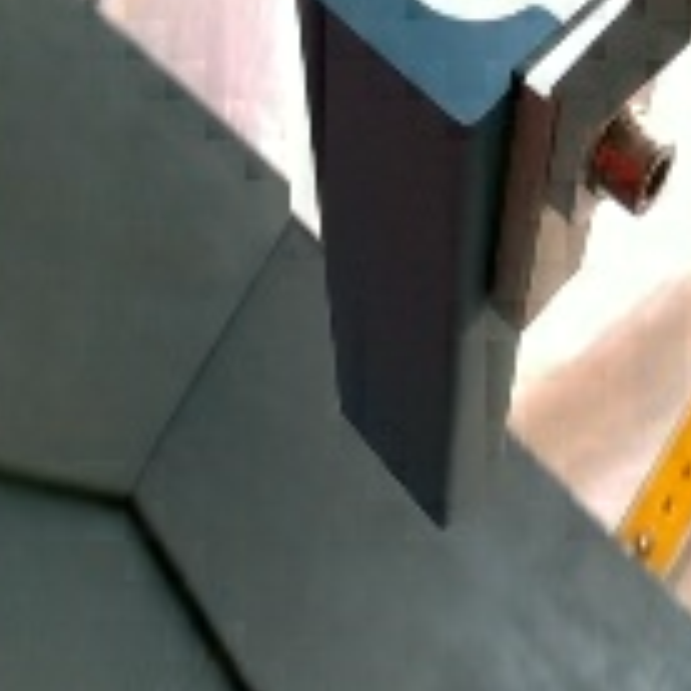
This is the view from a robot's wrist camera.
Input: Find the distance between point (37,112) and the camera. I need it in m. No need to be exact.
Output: 0.41
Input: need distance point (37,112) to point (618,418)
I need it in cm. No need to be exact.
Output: 39
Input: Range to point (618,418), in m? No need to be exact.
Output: 0.54
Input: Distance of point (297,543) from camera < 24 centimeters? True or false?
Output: false
